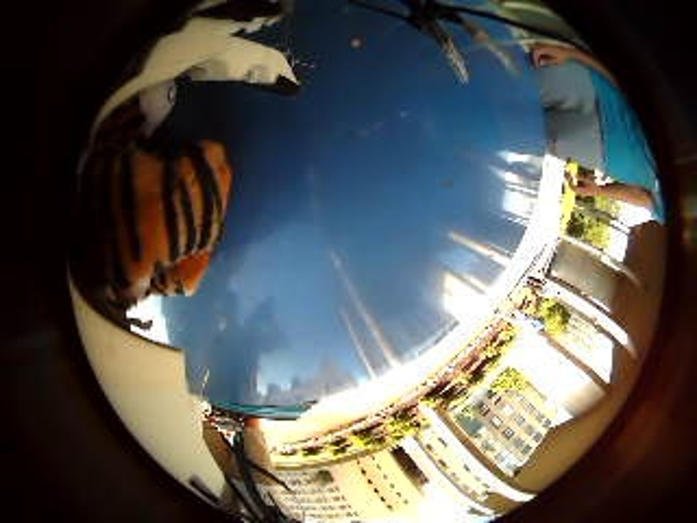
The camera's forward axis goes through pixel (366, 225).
Report the depth value at the spot at (375, 101).
A. 23 cm B. 13 cm C. 40 cm D. 8 cm
D
Report the depth value at the spot at (480, 131).
A. 19 cm B. 12 cm
B
Report the depth value at the spot at (240, 347).
A. 10 cm B. 16 cm
A
Report the depth value at the spot at (321, 184).
A. 9 cm B. 4 cm C. 18 cm D. 39 cm
A
Report the depth value at the spot at (334, 306).
A. 24 cm B. 47 cm C. 92 cm D. 12 cm
D
Report the depth value at the spot at (266, 314).
A. 21 cm B. 5 cm C. 10 cm
C
I want to know how far the spot at (329, 373) is from the camera.
A. 8 cm B. 49 cm C. 27 cm D. 15 cm
D
